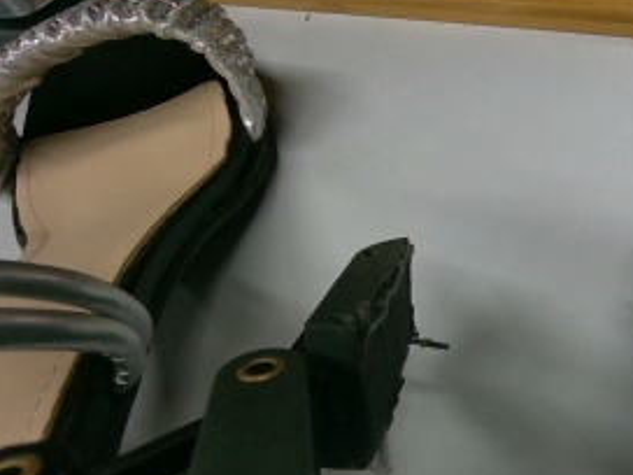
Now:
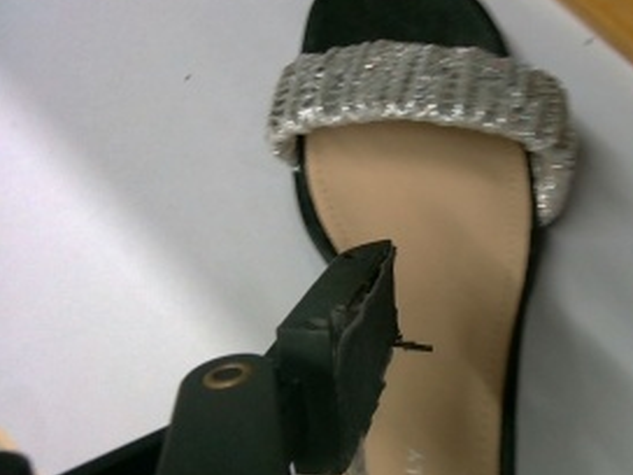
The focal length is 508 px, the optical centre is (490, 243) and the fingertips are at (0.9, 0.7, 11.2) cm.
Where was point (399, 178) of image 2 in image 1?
[106, 161]
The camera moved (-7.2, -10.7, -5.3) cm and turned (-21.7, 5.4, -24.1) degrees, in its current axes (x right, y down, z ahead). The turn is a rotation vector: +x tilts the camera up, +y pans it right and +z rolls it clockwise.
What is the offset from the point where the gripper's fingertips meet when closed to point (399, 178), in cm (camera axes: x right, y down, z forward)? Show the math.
Same point in image 1: (106, 161)
Lens distortion: small
Corrected for the turn = (106, 161) rotated by (21.7, -5.4, 24.1) degrees = (59, -303)
Parallax in y = -303 - 178 = -481 px
Pixels from centre = -303 - 243 = -546 px
Depth = (focal length · move down - pixels from centre · move ahead) / parallax = (508 · (-10.7) - (-546) · (-5.3)) / (-481) = (-5435.6 - 2893.8) / (-481) = -8329.4 / (-481) = 17.3 cm
Right of the camera = (x - centre x) · depth / focal length = (399 - 490) · 17.3 / 508 = -3.1 cm
Down from the camera = (y - centre y) · depth / focal length = (178 - 243) · 17.3 / 508 = -2.2 cm
From the fingertips = (right, down, depth) - fingertips = (-3.1, -2.2, 17.3) - (0.9, 0.7, 11.2) = (-4.0, -2.9, 6.1) cm
Between the fingers? no
